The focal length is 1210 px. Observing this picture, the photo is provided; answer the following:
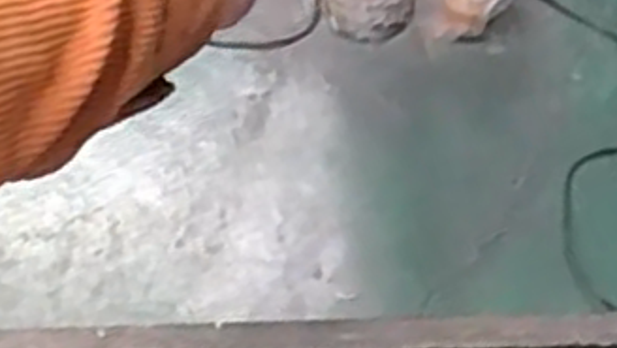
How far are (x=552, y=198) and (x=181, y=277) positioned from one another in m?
0.449

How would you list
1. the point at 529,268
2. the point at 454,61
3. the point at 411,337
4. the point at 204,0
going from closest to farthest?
1. the point at 204,0
2. the point at 411,337
3. the point at 529,268
4. the point at 454,61

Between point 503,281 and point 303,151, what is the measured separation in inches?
11.55

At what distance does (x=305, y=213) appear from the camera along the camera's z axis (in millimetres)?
1444

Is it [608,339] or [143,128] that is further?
[143,128]

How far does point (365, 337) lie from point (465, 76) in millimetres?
628

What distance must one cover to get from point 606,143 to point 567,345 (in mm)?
549

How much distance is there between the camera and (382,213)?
1441 millimetres

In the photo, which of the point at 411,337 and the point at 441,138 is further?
the point at 441,138

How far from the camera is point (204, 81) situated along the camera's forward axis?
5.073 ft

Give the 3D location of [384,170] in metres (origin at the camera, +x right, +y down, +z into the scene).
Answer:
(0.093, -0.005, 1.471)

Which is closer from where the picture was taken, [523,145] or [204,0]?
[204,0]

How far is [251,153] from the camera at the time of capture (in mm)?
1496

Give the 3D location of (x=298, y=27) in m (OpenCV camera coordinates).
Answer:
(-0.014, -0.192, 1.577)

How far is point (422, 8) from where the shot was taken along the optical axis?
155.1 centimetres

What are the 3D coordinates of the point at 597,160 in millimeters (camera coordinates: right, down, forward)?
(351, -16, 1467)

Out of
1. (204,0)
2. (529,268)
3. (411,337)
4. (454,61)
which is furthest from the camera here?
(454,61)

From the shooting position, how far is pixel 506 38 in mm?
1565

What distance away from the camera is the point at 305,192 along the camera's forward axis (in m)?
1.462

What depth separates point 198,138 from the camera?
1.511 metres

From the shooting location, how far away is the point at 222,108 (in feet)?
5.034

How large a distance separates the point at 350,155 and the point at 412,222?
0.397 ft

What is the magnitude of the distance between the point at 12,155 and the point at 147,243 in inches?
39.48
